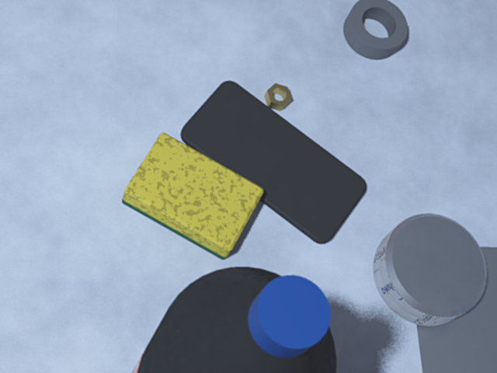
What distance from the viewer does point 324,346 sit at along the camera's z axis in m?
0.401

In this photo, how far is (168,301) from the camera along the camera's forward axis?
2.177ft

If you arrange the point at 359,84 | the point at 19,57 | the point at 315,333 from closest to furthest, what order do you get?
the point at 315,333, the point at 19,57, the point at 359,84

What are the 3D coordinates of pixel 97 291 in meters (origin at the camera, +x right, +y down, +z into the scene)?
(-0.111, 0.077, 0.654)

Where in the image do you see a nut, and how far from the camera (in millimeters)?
(280, 92), 753 millimeters

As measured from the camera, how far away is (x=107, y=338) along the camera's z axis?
642 mm

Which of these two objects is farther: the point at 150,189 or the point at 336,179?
the point at 336,179

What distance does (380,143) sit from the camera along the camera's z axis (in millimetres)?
762

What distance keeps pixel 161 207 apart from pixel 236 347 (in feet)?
0.995

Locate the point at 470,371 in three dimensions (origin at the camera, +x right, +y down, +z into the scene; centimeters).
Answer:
(17.4, 14.5, 69.8)

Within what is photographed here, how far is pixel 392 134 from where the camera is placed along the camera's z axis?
768 millimetres

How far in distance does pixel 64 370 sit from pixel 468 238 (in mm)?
326

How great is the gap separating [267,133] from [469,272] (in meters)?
0.195

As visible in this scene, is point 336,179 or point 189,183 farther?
point 336,179

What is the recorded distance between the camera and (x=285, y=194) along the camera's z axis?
71.2 cm

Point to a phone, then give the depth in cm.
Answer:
(276, 161), 72.2 cm

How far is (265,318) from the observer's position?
0.347 meters

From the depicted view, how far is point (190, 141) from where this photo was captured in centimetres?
71.1

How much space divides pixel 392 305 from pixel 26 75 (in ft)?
1.123
